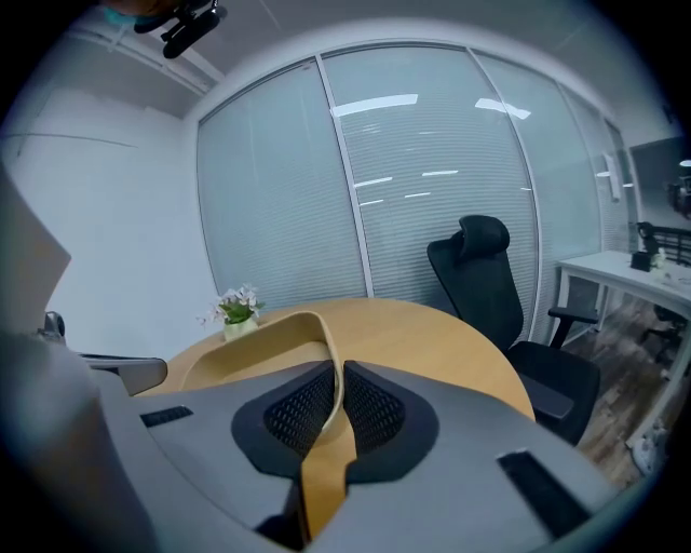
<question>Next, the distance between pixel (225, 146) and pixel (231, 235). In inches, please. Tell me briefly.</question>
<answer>Just about 24.8 inches.</answer>
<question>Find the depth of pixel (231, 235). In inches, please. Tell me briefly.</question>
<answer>Around 34.8 inches.</answer>
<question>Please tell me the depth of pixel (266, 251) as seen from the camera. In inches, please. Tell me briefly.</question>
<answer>About 34.3 inches from the camera.</answer>
